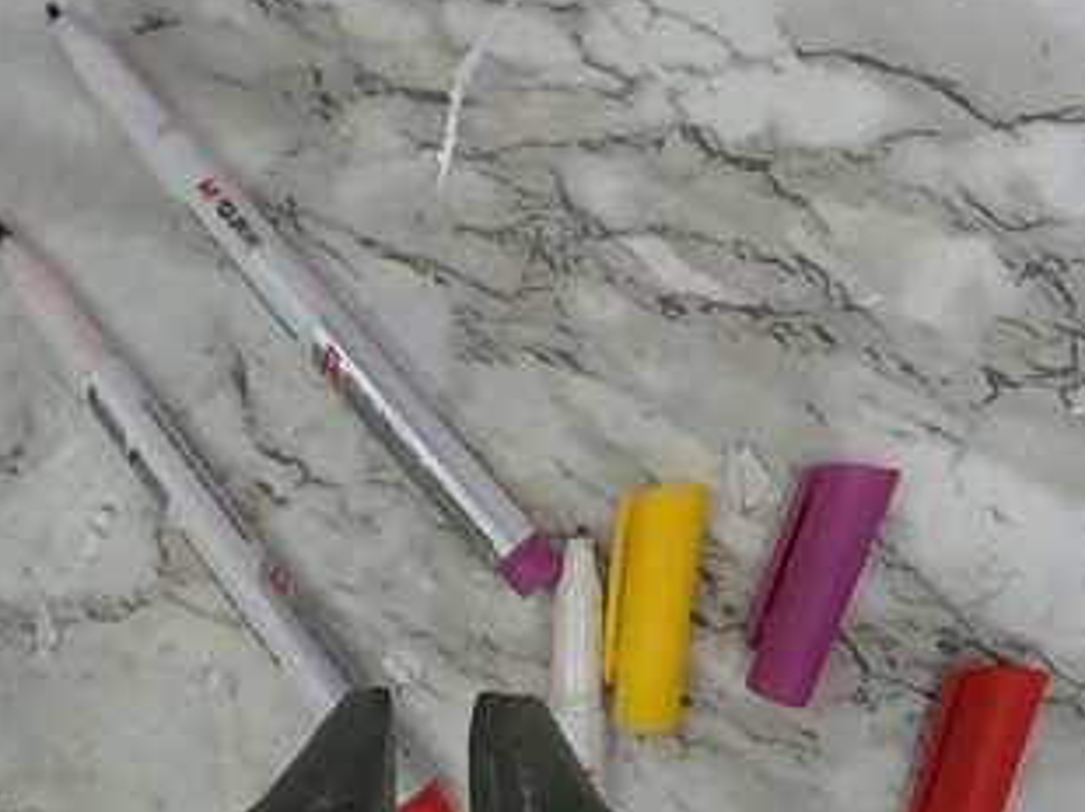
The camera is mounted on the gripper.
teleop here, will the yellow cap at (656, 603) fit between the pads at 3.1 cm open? Yes
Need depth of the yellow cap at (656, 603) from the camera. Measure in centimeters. I'd estimate 22.5 cm.
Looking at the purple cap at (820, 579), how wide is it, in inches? I'd estimate 0.6 in.
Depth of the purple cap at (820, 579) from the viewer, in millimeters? Maybe 221 mm.
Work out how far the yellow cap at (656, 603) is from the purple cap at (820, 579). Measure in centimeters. Straight line: 2.7 cm.
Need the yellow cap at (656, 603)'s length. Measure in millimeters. around 41 mm
